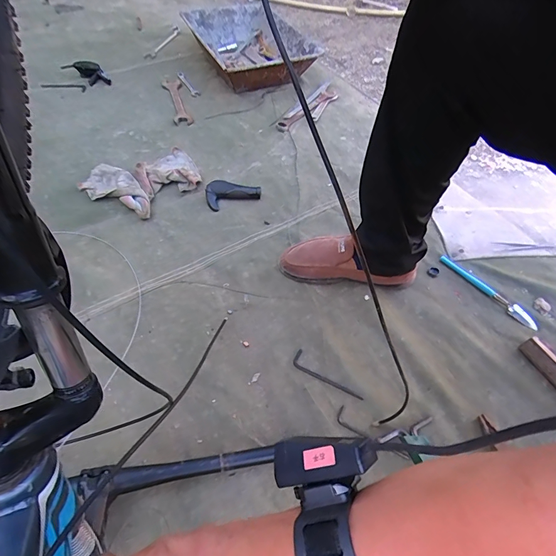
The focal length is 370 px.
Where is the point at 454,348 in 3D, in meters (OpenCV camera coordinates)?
(0.305, 0.122, 0.631)

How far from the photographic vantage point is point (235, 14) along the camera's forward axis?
1.239 meters

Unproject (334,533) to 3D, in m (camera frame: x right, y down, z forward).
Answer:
(0.033, 0.151, 0.216)

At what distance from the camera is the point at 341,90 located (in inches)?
45.59

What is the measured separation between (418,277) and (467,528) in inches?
22.39

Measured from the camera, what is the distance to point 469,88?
403 mm

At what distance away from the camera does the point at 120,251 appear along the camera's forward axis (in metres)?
0.747

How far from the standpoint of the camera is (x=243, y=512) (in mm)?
482

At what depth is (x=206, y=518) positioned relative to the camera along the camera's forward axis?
0.474 meters

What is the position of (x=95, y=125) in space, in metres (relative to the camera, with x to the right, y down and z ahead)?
(-0.499, -0.417, 0.996)

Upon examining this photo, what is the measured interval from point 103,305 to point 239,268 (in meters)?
0.256

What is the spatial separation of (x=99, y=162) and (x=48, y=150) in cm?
13.4

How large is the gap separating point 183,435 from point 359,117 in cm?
95.1

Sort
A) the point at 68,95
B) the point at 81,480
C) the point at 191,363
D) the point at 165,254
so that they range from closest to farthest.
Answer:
the point at 81,480 → the point at 191,363 → the point at 165,254 → the point at 68,95

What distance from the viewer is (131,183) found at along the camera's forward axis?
2.712 feet

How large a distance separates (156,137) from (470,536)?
3.375 feet

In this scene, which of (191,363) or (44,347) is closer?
(44,347)

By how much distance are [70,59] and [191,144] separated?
0.634 m

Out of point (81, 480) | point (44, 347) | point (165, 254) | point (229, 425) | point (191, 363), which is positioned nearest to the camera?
point (44, 347)

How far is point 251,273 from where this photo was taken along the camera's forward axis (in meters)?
0.714

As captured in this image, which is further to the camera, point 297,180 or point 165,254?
point 297,180

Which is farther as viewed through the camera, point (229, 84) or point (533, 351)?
point (229, 84)

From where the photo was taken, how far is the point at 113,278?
0.700 metres
